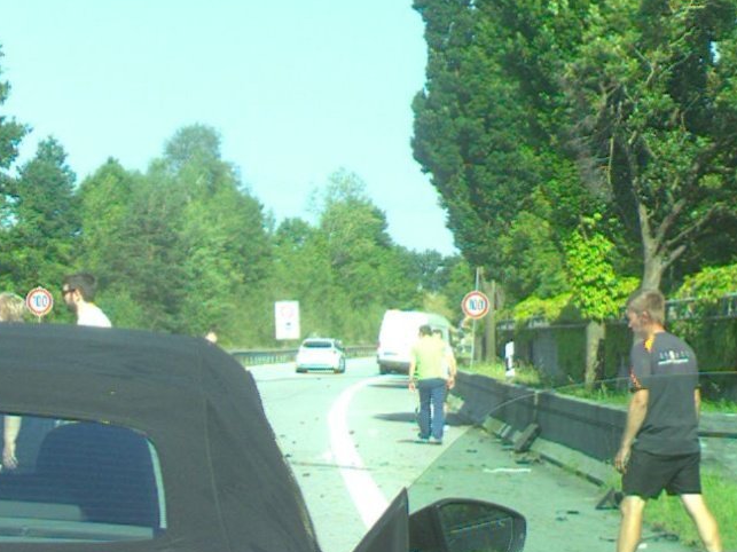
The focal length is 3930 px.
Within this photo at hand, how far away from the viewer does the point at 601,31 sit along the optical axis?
204ft

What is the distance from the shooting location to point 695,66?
52.8 m

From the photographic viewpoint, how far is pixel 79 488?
204 inches

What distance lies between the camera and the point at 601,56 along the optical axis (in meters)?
53.3

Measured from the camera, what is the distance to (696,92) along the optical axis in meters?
51.9

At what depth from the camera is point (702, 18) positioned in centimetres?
5217

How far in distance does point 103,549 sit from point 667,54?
47768 mm

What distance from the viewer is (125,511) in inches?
205

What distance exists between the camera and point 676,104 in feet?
170

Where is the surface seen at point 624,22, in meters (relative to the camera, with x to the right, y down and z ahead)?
(4.01, -3.96, 62.12)

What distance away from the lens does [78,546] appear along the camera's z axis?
521cm

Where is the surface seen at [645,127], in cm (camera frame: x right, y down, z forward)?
(371, -197, 5272)

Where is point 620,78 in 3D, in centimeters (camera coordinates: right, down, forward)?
(339, -263, 5297)
